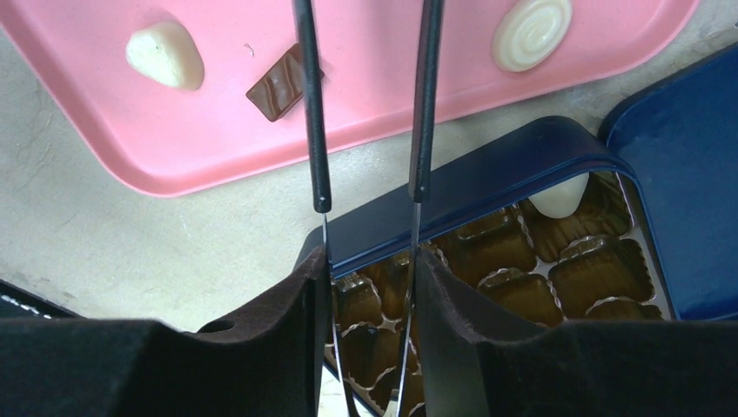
With the camera turning leftward, would whatever is at the centre of the current view leave the shot later or earlier than the pink tray @ (x=177, y=142)?
=> Earlier
Should someone who says the chocolate @ (x=275, y=93) appears left of the gripper in the wrist camera view be corrected?
=> No
